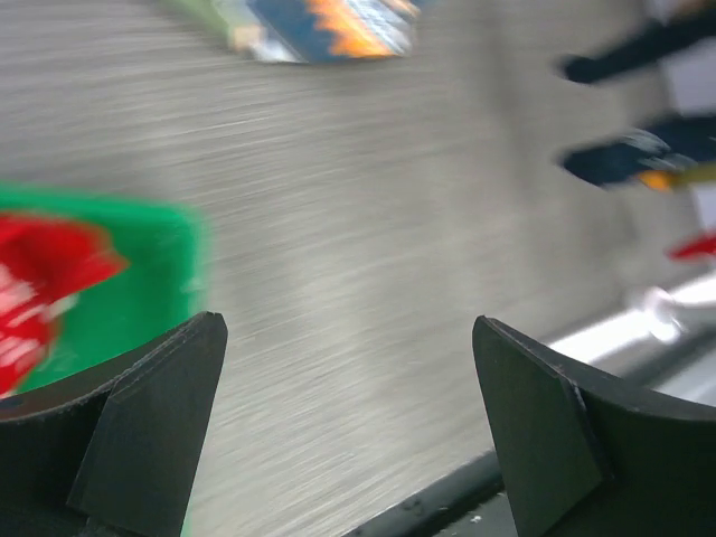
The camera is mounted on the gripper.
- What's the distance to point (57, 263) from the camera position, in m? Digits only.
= 0.244
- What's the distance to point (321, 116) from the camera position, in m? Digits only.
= 0.362
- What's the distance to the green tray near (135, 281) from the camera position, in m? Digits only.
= 0.295
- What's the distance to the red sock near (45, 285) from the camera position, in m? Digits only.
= 0.244
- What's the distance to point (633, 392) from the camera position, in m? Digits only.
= 0.083
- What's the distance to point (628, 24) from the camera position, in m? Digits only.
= 0.535
